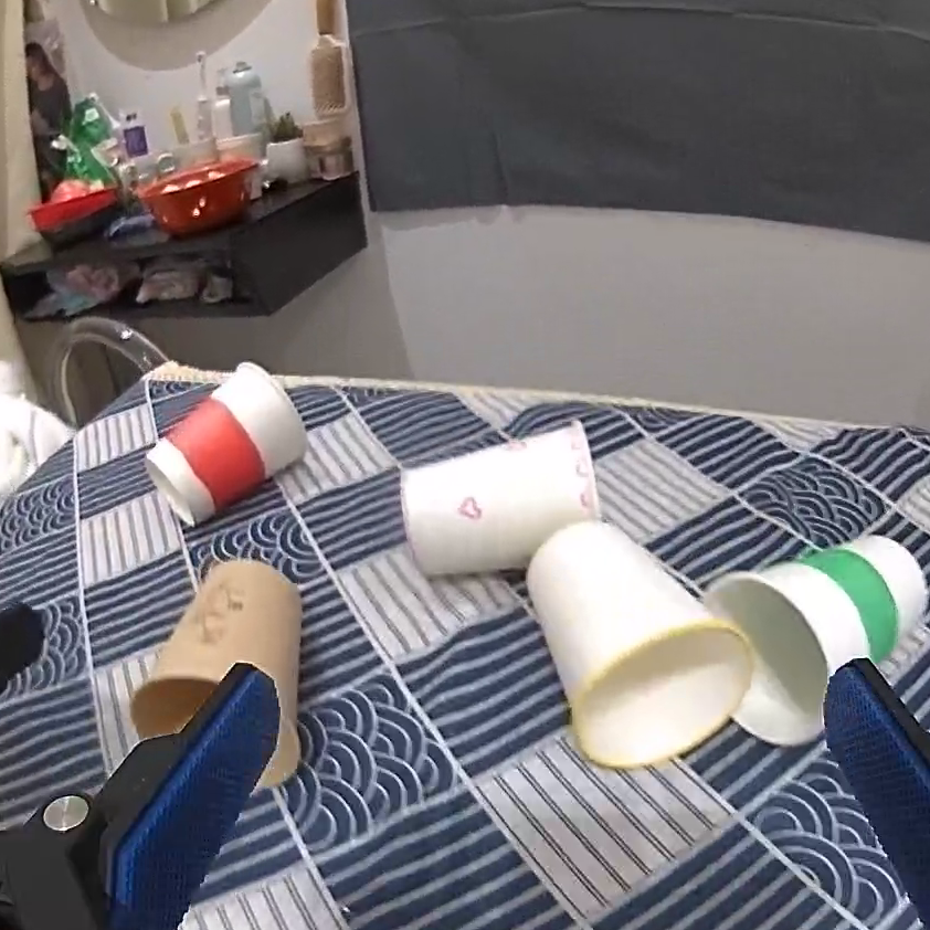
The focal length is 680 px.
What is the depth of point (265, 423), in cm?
39.0
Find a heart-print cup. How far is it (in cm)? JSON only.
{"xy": [486, 508], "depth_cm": 31.2}
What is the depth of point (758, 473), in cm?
41.0
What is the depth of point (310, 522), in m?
0.390
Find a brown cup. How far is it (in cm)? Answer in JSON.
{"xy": [241, 613], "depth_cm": 25.5}
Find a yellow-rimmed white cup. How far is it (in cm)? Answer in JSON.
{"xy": [652, 673], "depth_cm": 26.3}
